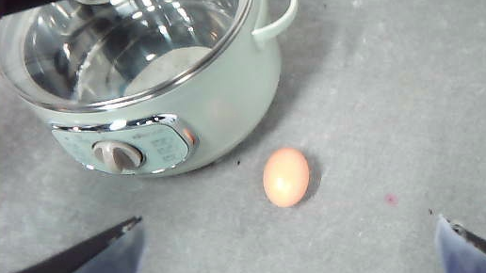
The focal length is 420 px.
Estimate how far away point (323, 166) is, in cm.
42.6
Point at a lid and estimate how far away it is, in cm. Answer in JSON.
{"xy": [111, 49], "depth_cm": 47.3}
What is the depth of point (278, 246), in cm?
39.1
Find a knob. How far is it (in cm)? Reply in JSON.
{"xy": [120, 156], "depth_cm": 35.8}
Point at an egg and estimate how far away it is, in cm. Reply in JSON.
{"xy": [287, 168], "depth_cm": 38.9}
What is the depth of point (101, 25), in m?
0.456
